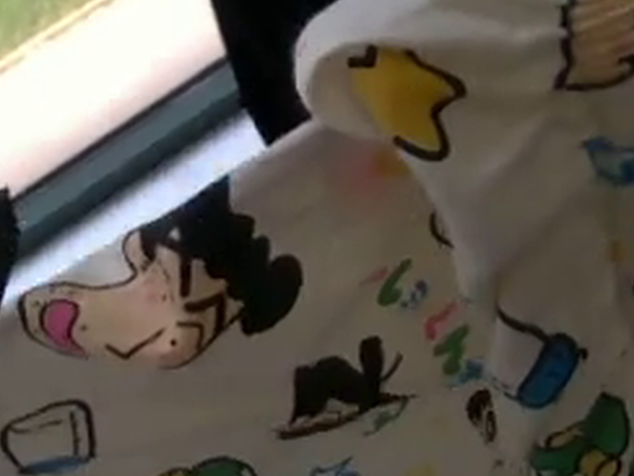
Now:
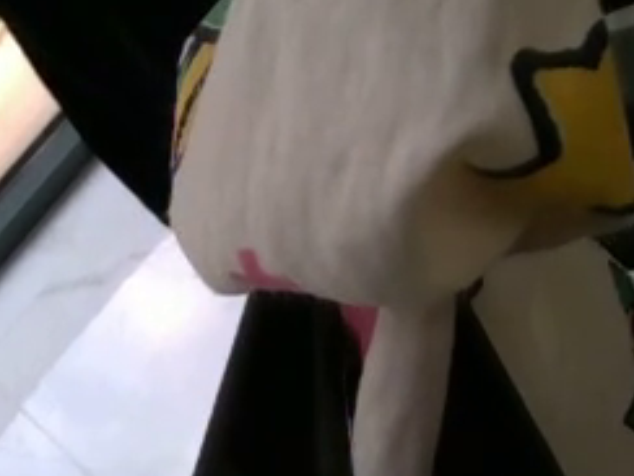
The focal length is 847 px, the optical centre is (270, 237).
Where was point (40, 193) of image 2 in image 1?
[178, 121]
